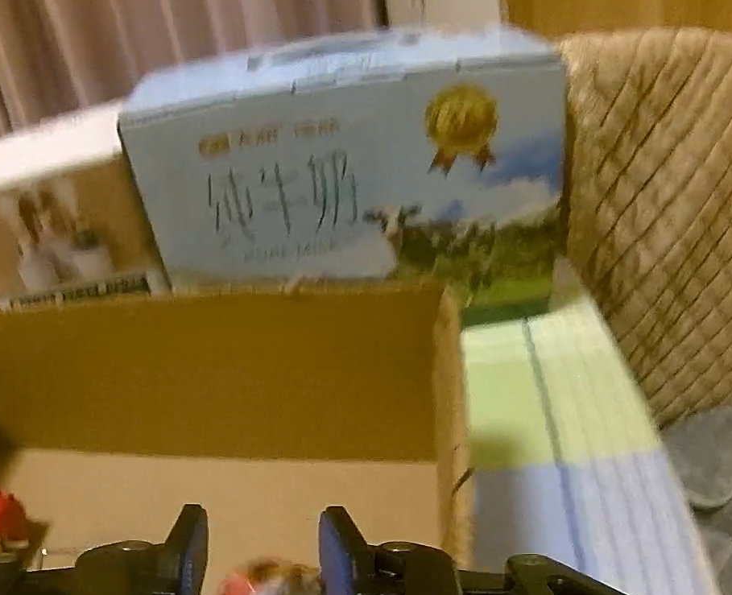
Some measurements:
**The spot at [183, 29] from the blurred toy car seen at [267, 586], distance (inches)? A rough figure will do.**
Roughly 48 in in a straight line.

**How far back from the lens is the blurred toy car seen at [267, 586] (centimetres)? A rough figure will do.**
27 cm.

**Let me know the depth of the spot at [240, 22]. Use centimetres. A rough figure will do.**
Roughly 118 cm.

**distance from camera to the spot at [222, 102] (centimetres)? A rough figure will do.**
That's 33 cm.

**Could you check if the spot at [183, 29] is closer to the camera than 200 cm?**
Yes

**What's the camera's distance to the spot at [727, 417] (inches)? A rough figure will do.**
Looks like 23 in.

